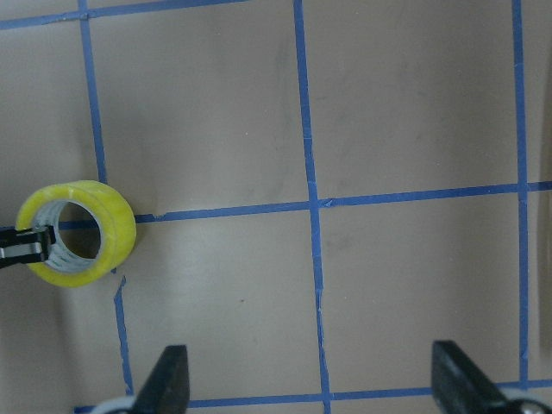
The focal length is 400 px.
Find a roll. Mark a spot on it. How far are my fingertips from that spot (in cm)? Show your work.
Where the fingertips would meet: at (307, 351), depth: about 16.0 cm
Roll: at (65, 269), depth: about 43.8 cm
Ahead = object depth - fingertip depth = 43.8 - 16.0 = 27.8 cm
Right of the fingertips: about -24.3 cm
Down from the fingertips: about 1.1 cm
Straight-line distance = sqrt(ahead^2 + right^2 + down^2) = sqrt(27.8^2 + (-24.3)^2 + 1.1^2) = 36.9 cm
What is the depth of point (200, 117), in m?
0.462
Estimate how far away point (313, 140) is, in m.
0.460
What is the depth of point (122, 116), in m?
0.465
